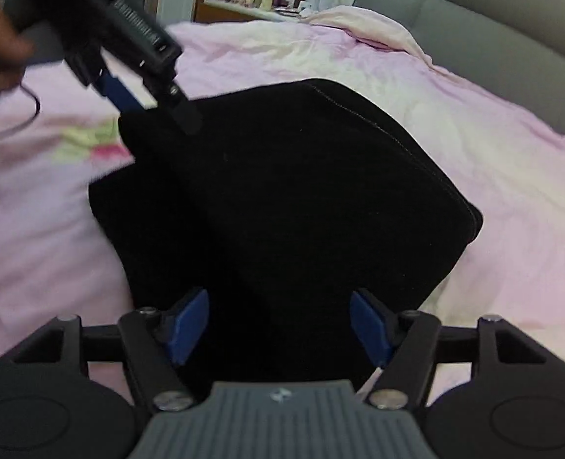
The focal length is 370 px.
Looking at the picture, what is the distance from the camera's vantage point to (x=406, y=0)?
1165 millimetres

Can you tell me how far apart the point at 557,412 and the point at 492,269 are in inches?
13.19

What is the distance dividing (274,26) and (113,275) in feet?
2.699

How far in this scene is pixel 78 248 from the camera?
251 mm

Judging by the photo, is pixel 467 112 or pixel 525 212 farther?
pixel 467 112

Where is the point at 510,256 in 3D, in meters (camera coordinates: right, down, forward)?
(0.260, 0.035, 0.357)

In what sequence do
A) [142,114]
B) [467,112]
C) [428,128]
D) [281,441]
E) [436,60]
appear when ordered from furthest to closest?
[436,60], [467,112], [428,128], [142,114], [281,441]

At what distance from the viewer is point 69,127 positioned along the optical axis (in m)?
0.353

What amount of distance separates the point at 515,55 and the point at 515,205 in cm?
87.9

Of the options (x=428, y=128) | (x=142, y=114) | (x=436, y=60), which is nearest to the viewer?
(x=142, y=114)

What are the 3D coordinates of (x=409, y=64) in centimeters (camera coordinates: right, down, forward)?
(34.8, -44.6, 87.7)

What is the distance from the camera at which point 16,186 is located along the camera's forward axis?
279mm

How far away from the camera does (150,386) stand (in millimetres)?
64

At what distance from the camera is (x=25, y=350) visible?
6.9cm

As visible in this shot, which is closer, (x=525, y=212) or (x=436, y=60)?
(x=525, y=212)

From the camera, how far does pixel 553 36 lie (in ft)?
2.798

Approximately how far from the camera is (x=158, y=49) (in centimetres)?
19.1

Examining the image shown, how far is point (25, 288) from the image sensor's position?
0.702ft

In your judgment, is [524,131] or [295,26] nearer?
[524,131]

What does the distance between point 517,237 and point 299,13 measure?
155.8 centimetres

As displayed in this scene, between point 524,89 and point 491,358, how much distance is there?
1266mm

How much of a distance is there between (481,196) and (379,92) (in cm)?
32.1

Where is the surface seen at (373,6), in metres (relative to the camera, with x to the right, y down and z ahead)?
(0.376, -0.925, 1.271)
